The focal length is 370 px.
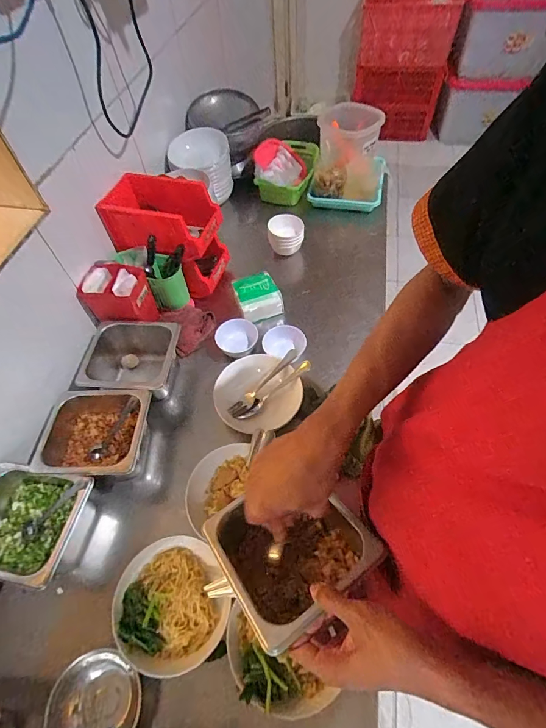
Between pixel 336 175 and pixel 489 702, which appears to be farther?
pixel 336 175

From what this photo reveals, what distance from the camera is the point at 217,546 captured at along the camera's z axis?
445 mm

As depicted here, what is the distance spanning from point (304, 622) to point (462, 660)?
0.140 m

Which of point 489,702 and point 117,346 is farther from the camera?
point 117,346

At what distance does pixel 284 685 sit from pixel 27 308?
748mm

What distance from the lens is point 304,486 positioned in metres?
0.362

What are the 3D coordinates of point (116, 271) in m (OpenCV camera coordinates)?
(-0.338, -0.199, 0.804)

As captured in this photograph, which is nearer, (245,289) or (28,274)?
(28,274)

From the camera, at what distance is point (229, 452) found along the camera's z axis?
0.678 meters

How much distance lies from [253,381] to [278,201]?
668 mm

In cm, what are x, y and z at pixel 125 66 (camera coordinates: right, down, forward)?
(-32.2, -65.1, 81.5)

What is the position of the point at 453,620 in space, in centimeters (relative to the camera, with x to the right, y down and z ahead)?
(16.0, 22.7, 33.1)

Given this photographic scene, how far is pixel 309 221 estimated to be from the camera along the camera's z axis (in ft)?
3.533

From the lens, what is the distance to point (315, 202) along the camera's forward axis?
110.0 cm

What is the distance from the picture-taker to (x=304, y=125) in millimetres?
1538

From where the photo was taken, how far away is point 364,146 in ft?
3.483

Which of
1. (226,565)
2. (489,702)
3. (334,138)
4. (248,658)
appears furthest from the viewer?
(334,138)

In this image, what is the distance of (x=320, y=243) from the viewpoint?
3.461 feet

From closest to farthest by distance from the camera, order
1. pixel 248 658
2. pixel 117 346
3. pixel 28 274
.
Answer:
pixel 248 658 < pixel 28 274 < pixel 117 346

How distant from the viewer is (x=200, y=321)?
0.872m

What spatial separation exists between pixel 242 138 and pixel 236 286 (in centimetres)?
55.9

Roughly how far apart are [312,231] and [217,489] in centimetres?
76.1

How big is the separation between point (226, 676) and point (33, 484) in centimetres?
44.1
